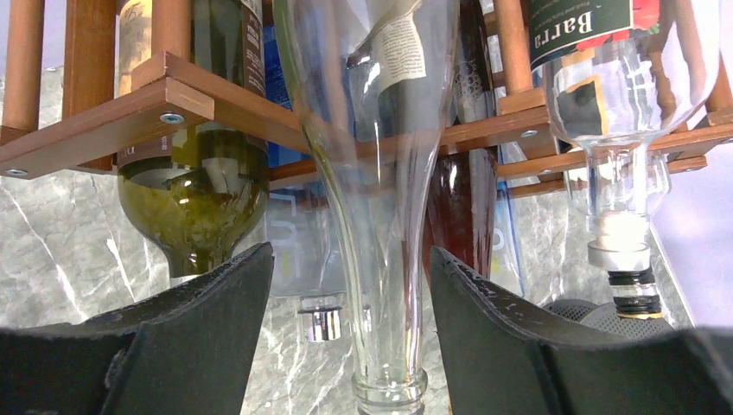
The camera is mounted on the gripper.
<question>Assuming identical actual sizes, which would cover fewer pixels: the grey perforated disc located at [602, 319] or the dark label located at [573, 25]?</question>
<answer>the grey perforated disc</answer>
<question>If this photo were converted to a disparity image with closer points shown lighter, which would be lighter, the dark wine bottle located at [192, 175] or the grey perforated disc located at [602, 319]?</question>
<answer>the dark wine bottle</answer>
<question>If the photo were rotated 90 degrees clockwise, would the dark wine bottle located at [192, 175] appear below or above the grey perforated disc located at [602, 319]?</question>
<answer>above</answer>
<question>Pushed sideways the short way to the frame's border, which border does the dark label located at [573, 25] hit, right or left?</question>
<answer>right</answer>
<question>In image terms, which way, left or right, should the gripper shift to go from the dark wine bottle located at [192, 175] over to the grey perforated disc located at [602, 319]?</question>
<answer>right</answer>
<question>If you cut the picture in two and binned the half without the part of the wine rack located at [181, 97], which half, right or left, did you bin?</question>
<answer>right</answer>
